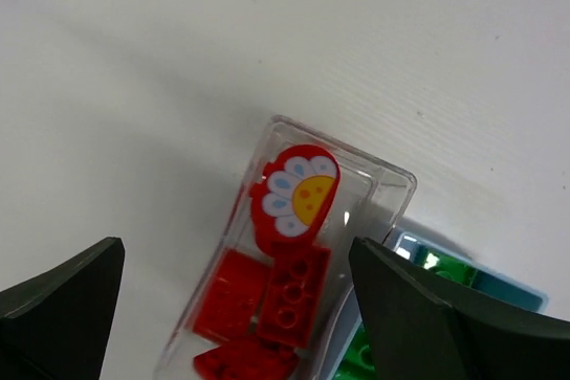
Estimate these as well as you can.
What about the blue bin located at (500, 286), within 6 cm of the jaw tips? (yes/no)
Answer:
No.
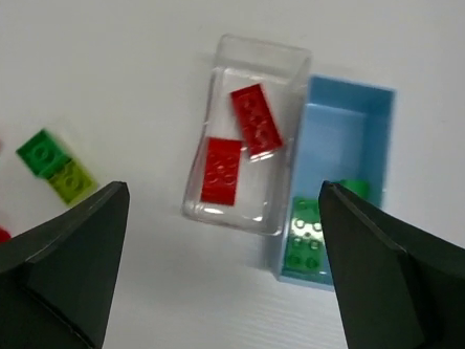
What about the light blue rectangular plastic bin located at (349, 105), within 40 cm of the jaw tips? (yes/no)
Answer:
Yes.
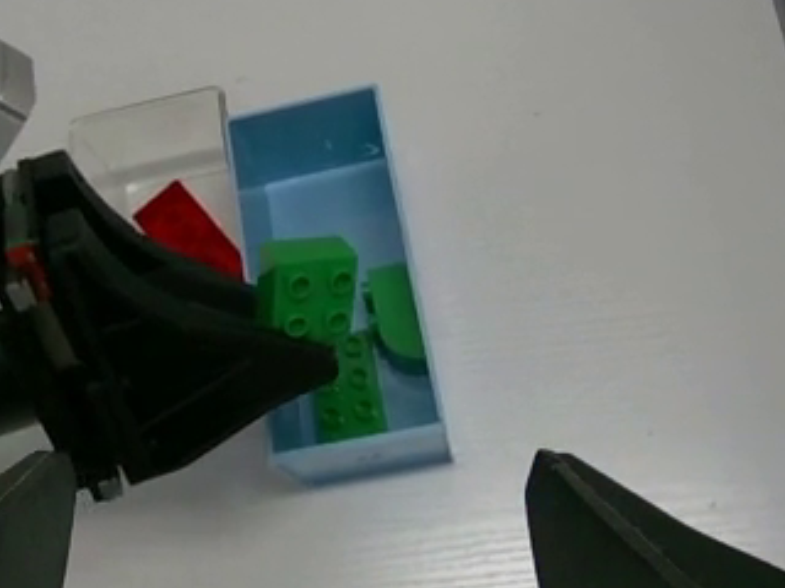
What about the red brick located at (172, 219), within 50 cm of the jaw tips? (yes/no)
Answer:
Yes.
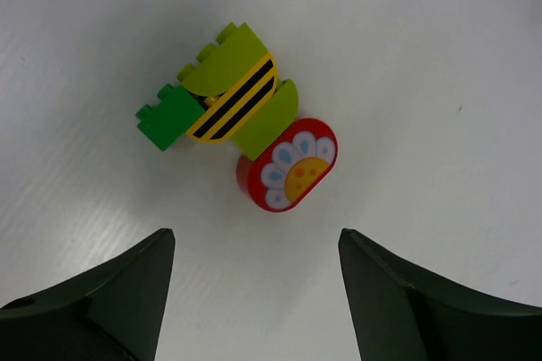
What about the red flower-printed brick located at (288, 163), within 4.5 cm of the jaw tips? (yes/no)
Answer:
No.
